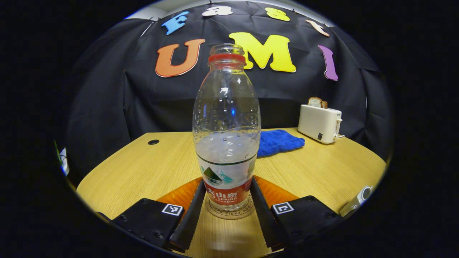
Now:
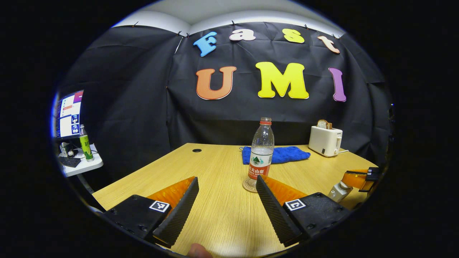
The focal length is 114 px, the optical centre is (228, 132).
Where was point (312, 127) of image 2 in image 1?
[303, 106]
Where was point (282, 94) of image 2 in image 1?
[262, 66]
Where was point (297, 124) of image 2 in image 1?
[282, 101]
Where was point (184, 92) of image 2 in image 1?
[142, 73]
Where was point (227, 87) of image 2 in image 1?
[192, 61]
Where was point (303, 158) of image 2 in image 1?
[297, 146]
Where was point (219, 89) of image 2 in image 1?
[181, 63]
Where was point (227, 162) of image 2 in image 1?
[188, 156]
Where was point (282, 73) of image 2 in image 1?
[262, 43]
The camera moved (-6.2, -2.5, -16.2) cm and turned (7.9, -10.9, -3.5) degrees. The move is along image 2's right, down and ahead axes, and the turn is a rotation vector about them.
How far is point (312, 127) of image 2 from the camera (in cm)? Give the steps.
Same point in image 1: (303, 106)
Lens distortion: too large to triangulate
Estimated depth ≈ 53.4 cm
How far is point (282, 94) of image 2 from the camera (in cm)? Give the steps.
Same point in image 1: (262, 66)
Lens distortion: too large to triangulate
Estimated depth ≈ 62.4 cm
